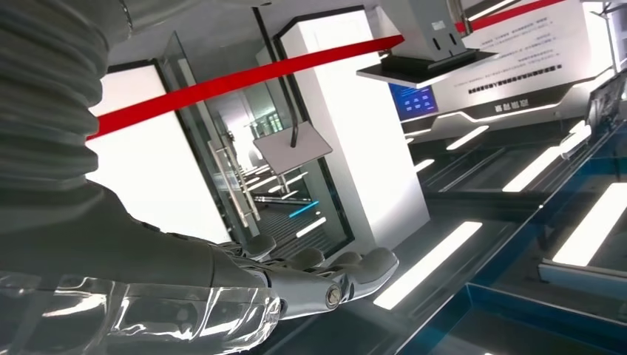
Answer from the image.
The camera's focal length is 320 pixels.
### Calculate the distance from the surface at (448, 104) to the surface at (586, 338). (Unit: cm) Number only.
540.1

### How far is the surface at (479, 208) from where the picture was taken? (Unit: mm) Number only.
3645

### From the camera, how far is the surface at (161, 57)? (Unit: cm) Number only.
283.1

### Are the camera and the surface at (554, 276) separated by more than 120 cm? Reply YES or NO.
YES.

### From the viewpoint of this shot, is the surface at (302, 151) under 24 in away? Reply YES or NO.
NO.

